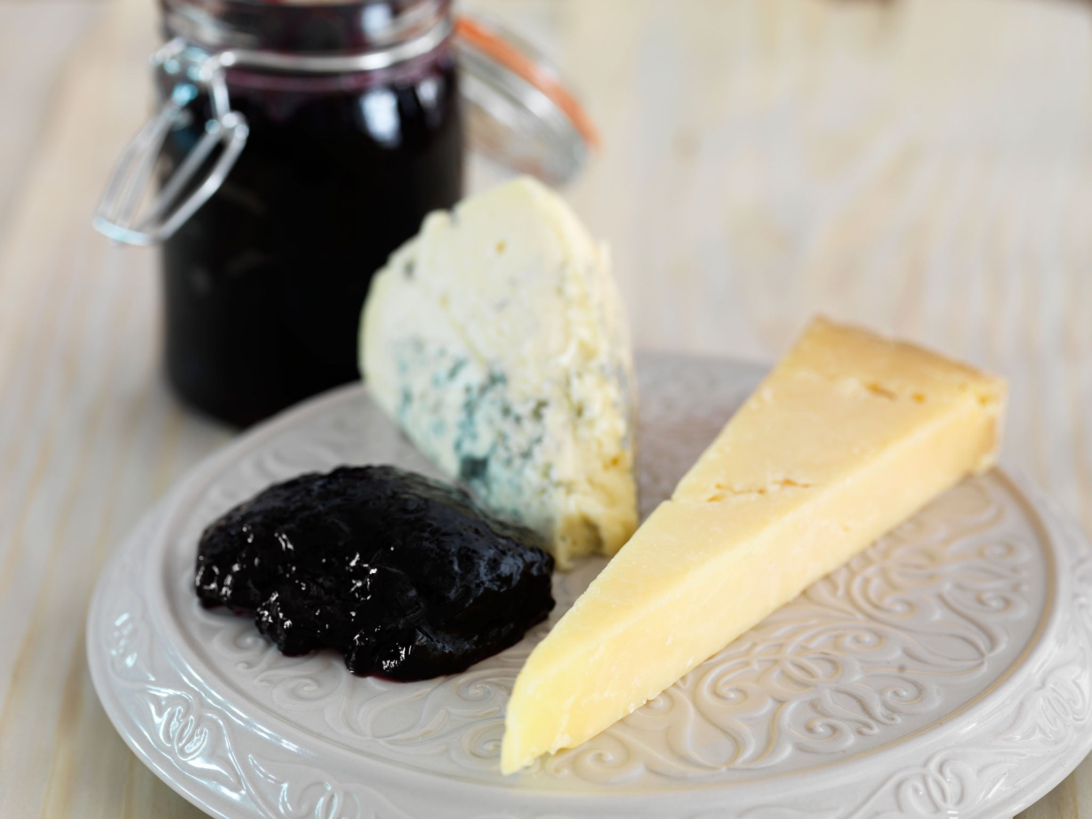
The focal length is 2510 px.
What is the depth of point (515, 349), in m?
0.59
